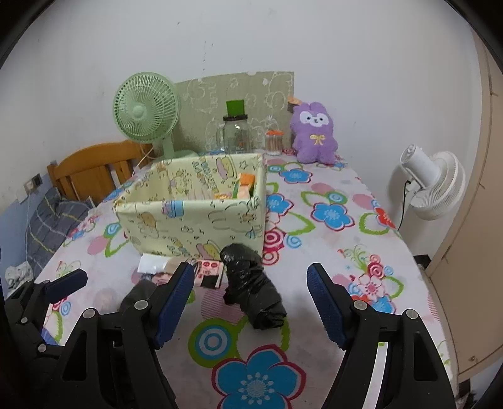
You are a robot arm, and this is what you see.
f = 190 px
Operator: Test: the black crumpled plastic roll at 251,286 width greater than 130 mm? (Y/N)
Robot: N
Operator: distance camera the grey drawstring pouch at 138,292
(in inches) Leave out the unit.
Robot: 7.0
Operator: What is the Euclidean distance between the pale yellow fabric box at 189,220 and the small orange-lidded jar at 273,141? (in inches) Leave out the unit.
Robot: 17.7
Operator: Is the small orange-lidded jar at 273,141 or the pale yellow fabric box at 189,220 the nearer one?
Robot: pale yellow fabric box
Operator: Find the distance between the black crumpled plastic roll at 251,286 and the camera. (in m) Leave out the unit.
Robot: 0.191
